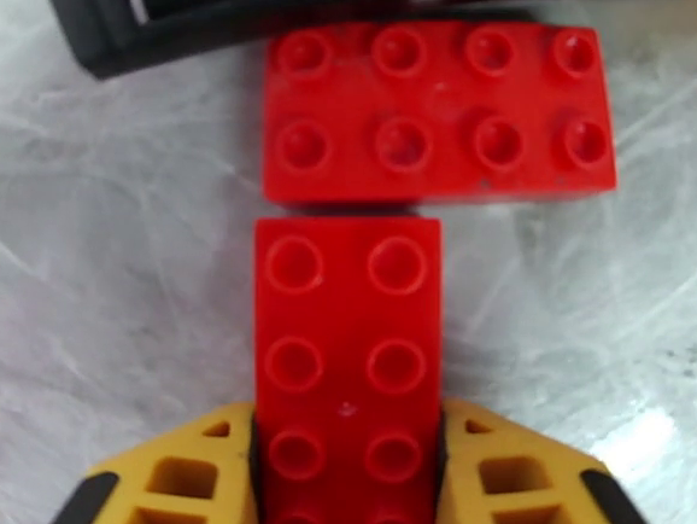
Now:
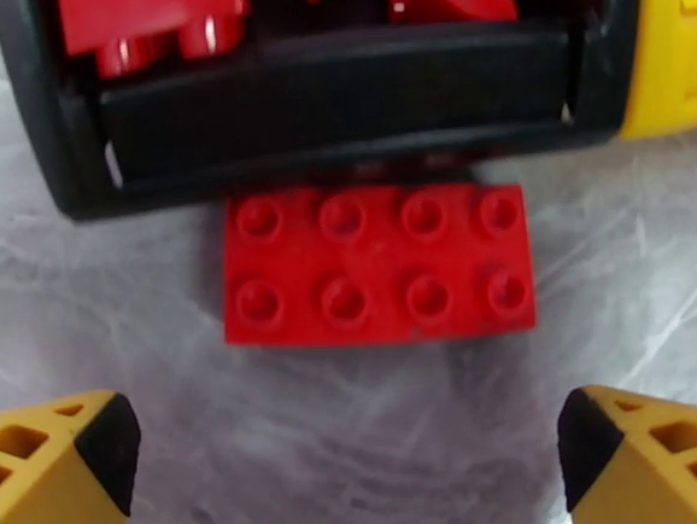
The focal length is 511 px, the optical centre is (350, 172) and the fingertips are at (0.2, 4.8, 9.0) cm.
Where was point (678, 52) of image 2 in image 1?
out of view
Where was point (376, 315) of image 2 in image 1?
[439, 160]
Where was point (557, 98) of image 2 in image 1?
out of view
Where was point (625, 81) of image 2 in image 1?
out of view
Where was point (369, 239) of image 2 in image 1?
[430, 76]
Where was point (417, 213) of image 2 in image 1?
[484, 48]
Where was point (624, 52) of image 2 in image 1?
out of view
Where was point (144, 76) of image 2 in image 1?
out of view
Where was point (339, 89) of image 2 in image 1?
out of view
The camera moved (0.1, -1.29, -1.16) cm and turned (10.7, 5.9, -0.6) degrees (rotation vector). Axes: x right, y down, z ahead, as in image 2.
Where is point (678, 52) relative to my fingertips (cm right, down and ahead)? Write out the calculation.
Match in image 1: out of view, so can't triangulate
Depth by eye ≈ 9.0 cm
Right of the camera ≈ 7.1 cm
Down from the camera ≈ -2.6 cm
Offset = (right, down, depth) − fingertips = (7.1, -2.6, 9.0) − (0.2, 4.8, 9.0) = (6.9, -7.4, 0.0) cm
Between the fingers? no
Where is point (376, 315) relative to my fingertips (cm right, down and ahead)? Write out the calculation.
Match in image 1: (439, 160)
Lens distortion: too large to triangulate
Depth by eye ≈ 9.5 cm
Right of the camera = (x − centre x) × depth / focal length = (376 − 350) × 9.5 / 511 = 0.5 cm
Down from the camera = (y − centre y) × depth / focal length = (315 − 172) × 9.5 / 511 = 2.7 cm
Offset = (right, down, depth) − fingertips = (0.5, 2.7, 9.5) − (0.2, 4.8, 9.0) = (0.3, -2.1, 0.5) cm
Between the fingers? maybe
